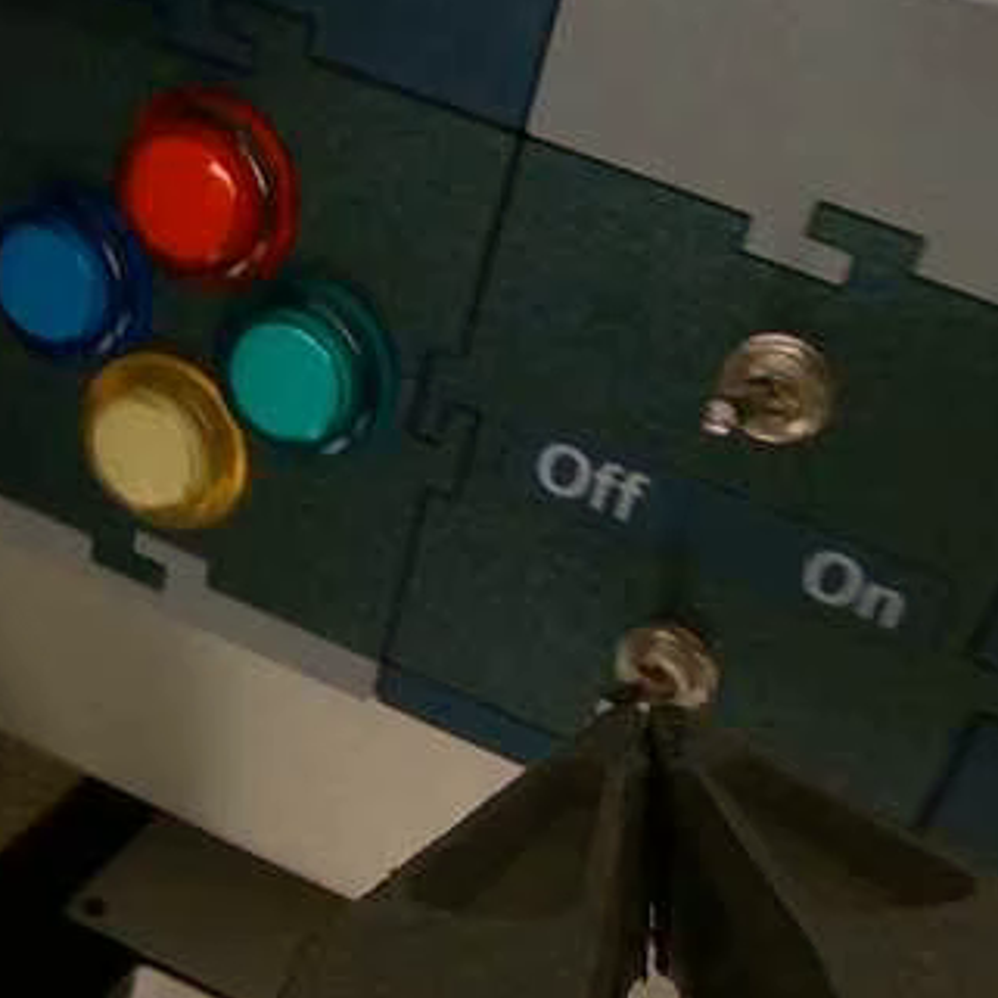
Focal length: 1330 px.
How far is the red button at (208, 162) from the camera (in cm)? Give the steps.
Actual size ≈ 3.1 cm
Edge pixels: (208, 91), (208, 287)
Size in pixels = 287 − 91 = 196 px
Depth = focal length × actual size / size in pixels = 1330 × 3.1 / 196 = 21.0 cm
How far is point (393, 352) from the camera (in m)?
0.22
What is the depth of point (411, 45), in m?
0.20
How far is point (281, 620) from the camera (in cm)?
24.7
